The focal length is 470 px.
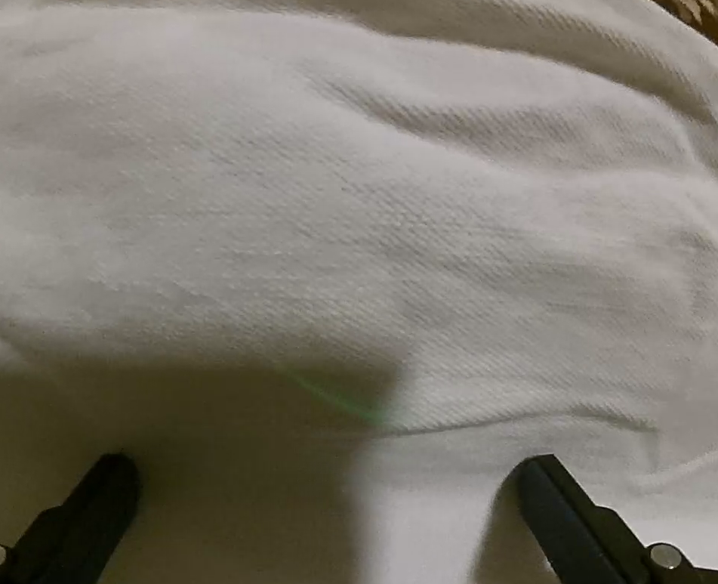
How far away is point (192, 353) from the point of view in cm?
9.7

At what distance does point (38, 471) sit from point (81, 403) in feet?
0.074

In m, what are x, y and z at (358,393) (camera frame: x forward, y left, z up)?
(0.106, 0.000, -0.024)

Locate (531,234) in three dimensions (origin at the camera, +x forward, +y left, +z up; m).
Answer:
(0.113, -0.045, 0.015)

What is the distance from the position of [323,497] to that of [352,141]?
0.285 ft

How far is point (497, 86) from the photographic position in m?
0.117

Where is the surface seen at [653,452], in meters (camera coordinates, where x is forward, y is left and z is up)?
(0.128, -0.102, -0.052)

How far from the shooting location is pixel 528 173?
0.119 metres

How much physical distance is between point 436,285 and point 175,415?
69mm

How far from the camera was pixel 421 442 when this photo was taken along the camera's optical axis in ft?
0.357

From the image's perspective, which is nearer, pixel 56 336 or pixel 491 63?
pixel 56 336

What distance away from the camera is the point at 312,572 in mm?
99

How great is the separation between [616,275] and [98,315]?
5.43 inches

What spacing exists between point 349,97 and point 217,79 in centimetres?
3.4

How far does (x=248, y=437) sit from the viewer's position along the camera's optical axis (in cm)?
10.1

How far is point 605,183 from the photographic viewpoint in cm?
12.4

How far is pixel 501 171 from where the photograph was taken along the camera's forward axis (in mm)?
117

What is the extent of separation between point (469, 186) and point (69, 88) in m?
0.107

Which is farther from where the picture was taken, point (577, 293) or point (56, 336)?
point (577, 293)

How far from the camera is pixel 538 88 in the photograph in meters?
0.119
